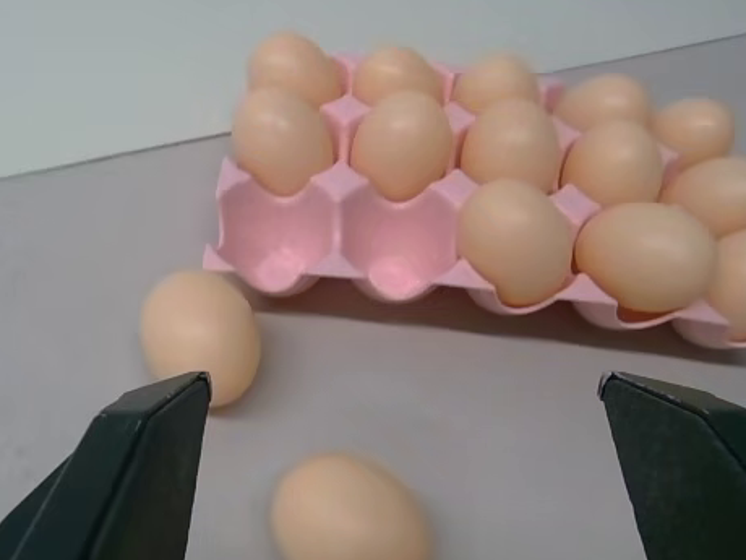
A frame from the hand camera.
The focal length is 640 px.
Operator: How wide do my fingers need to spread to hold the pale tan egg near (649, 254)? A rough figure will do.
Robot: Approx. 0.05 meters
Operator: depth of the pale tan egg near (649, 254)
A rough figure will do.
Robot: Approx. 0.22 meters
